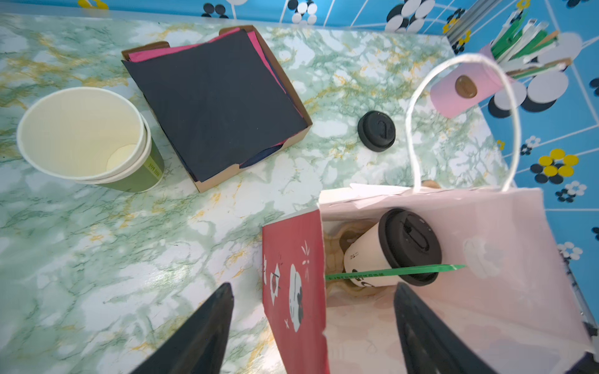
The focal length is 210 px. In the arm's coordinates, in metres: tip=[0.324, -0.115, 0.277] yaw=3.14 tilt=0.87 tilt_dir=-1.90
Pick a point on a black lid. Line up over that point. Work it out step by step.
Black lid: pixel (409, 246)
Where the gripper would land: (250, 266)
Gap right in the image ≈ 0.166 m
Gap up in the image ≈ 0.023 m
Image right, in the arm's axes = (cos(yaw), sin(yaw)) = (cos(3.14), sin(3.14)) = (-1.000, 0.002)
Image up, in the arm's axes = (-sin(yaw), cos(yaw)) = (-0.002, -1.000)
Move = gap right × image right + gap up × image up = 0.166 × (-1.000, 0.002) + 0.023 × (-0.002, -1.000) = (-0.166, -0.023) m
New position = tip + move = (0.324, -0.115) + (-0.166, -0.023) = (0.158, -0.138) m
Length of the move = √((-0.166)² + (-0.023)²) = 0.168 m
Lined up already (within 0.02 m)? 0.168 ≥ 0.02, so no
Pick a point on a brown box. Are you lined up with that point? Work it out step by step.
Brown box: pixel (215, 181)
Where the gripper would land: (250, 266)
Gap right in the image ≈ -0.064 m
Gap up in the image ≈ 0.116 m
Image right, in the arm's axes = (cos(yaw), sin(yaw)) = (cos(3.14), sin(3.14)) = (-1.000, 0.002)
Image up, in the arm's axes = (-sin(yaw), cos(yaw)) = (-0.002, -1.000)
Move = gap right × image right + gap up × image up = -0.064 × (-1.000, 0.002) + 0.116 × (-0.002, -1.000) = (0.064, -0.116) m
New position = tip + move = (0.324, -0.115) + (0.064, -0.116) = (0.388, -0.231) m
Length of the move = √(0.064² + (-0.116)²) = 0.132 m
Lined up (within 0.02 m)? 0.132 ≥ 0.02, so no
